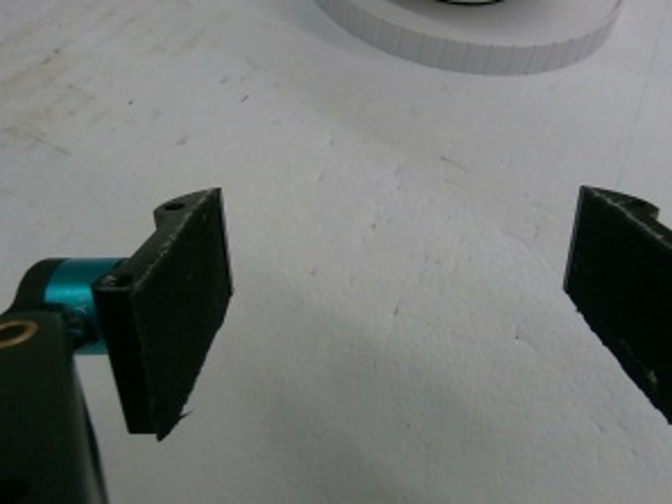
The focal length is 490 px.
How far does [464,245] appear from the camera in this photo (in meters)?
0.164

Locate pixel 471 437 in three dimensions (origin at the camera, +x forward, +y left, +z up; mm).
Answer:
(129, -36, -49)

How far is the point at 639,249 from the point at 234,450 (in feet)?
0.338

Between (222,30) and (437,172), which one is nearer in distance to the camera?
(437,172)

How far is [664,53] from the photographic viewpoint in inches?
9.21

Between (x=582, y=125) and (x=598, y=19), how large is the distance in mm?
66

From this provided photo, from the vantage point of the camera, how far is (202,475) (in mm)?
123

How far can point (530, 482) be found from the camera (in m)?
0.124

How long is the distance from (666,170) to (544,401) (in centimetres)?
11.6

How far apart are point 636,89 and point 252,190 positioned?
180 mm

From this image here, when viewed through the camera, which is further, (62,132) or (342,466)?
(62,132)

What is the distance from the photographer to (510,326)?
0.485 ft

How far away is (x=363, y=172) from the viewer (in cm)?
18.1

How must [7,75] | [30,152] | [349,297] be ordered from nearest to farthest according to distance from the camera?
1. [349,297]
2. [30,152]
3. [7,75]

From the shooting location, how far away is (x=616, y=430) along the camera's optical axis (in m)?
0.131

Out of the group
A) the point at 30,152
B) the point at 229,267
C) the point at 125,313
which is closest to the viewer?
the point at 125,313

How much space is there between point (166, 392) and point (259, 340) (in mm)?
62

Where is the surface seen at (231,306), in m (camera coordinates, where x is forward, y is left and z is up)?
(0.149, 0.031, -0.016)

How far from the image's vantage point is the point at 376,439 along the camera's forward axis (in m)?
0.129

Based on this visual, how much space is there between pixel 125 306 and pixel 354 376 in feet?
0.260

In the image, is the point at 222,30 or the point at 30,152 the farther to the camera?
the point at 222,30

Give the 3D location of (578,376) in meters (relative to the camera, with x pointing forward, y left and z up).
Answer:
(0.139, -0.070, -0.036)

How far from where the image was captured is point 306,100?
20.2 centimetres
